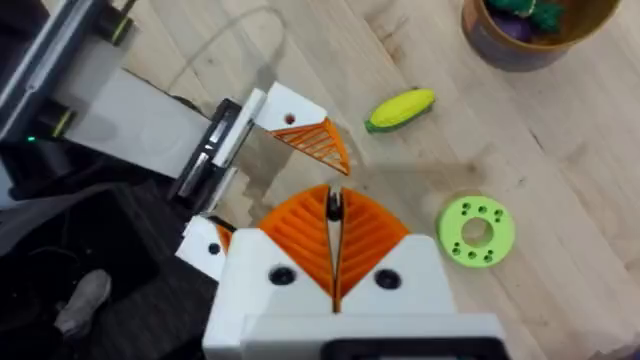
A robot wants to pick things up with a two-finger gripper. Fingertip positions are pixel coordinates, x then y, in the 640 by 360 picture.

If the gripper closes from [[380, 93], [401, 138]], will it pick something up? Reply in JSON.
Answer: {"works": true}

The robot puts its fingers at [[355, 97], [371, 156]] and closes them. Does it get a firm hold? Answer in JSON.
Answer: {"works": false, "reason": "blocked"}

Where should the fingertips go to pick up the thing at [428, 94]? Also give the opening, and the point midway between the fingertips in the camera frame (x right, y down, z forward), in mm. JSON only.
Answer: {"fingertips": [[398, 138], [403, 85]], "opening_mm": 67, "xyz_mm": [97, -80, 464]}

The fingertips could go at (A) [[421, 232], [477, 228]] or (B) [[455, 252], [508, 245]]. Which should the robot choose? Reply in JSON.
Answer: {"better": "A", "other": "finger_hits_object"}

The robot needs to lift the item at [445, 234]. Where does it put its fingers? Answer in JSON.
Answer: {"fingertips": [[452, 263], [456, 193]]}

